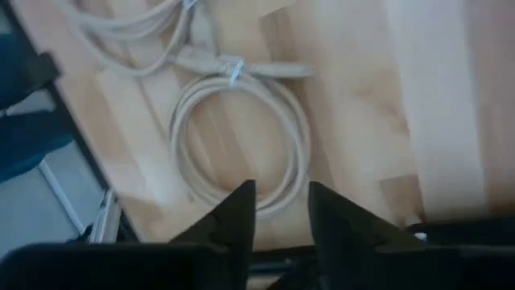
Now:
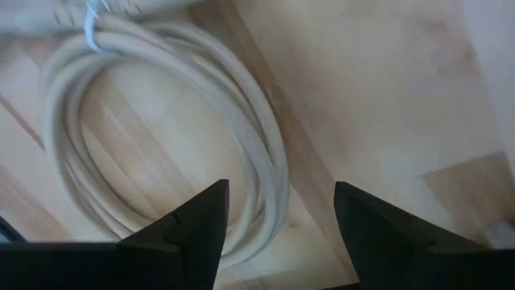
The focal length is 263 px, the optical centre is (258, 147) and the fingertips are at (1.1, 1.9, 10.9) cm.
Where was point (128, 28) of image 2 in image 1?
[252, 80]
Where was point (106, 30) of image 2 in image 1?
[240, 79]
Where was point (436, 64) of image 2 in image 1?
[387, 130]
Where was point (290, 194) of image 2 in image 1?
[306, 178]
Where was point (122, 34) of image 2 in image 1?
[246, 81]
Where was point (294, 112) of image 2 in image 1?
[319, 139]
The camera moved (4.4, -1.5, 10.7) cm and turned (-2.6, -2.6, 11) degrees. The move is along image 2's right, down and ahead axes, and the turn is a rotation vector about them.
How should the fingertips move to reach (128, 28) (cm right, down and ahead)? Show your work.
In image 1: (252, 80)
Lens distortion: small
Corrected for the turn = (252, 80) rotated by (2.6, 2.6, -11) degrees = (250, 69)
Disparity in x = 250 − 128 = 122 px
Pixels from centre = 250 − 258 = -8 px
Depth = (focal length × move right − pixels from centre × move ahead) / disparity = (263 × 4.4 − (-8) × 10.7) / 122 = (1157.2 − (-85.6)) / 122 = 1242.8 / 122 = 10.2 cm
Right of the camera = (x − centre x) × depth / focal length = (128 − 258) × 10.2 / 263 = -5.0 cm
Down from the camera = (y − centre y) × depth / focal length = (28 − 147) × 10.2 / 263 = -4.6 cm
From the fingertips = (right, down, depth) − fingertips = (-5.0, -4.6, 10.2) − (1.1, 1.9, 10.9) = (-6.1, -6.5, -0.7) cm
Between the fingers? no
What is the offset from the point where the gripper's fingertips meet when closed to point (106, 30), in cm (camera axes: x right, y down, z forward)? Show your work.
In image 1: (240, 79)
Lens distortion: small
Corrected for the turn = (240, 79) rotated by (2.6, 2.6, -11) degrees = (238, 70)
Disparity in x = 238 − 106 = 132 px
Pixels from centre = 238 − 258 = -20 px
Depth = (focal length × move right − pixels from centre × move ahead) / disparity = (263 × 4.4 − (-20) × 10.7) / 132 = (1157.2 − (-214)) / 132 = 1371.2 / 132 = 10.4 cm
Right of the camera = (x − centre x) × depth / focal length = (106 − 258) × 10.4 / 263 = -6.0 cm
Down from the camera = (y − centre y) × depth / focal length = (30 − 147) × 10.4 / 263 = -4.6 cm
From the fingertips = (right, down, depth) − fingertips = (-6.0, -4.6, 10.4) − (1.1, 1.9, 10.9) = (-7.1, -6.5, -0.5) cm
Between the fingers? no
